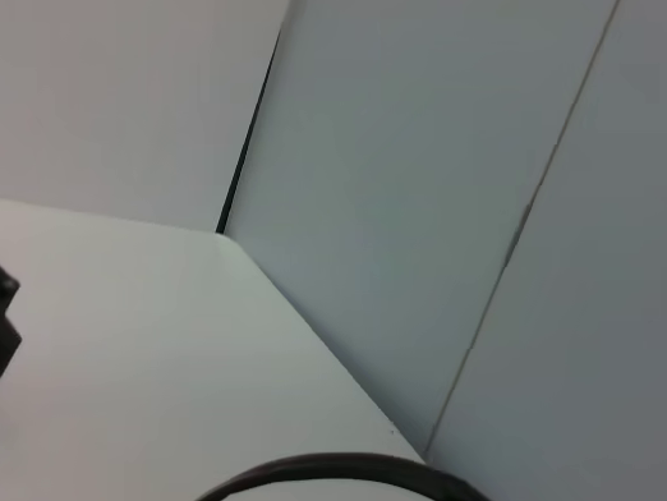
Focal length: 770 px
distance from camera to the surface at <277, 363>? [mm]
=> approximately 634 mm
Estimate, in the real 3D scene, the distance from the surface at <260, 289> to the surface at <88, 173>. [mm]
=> approximately 203 mm
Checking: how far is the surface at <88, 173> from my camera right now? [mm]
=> approximately 777 mm
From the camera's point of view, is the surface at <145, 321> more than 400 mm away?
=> yes
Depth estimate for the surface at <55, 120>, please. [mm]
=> approximately 741 mm
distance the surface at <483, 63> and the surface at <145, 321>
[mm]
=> approximately 330 mm
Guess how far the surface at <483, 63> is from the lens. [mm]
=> approximately 565 mm
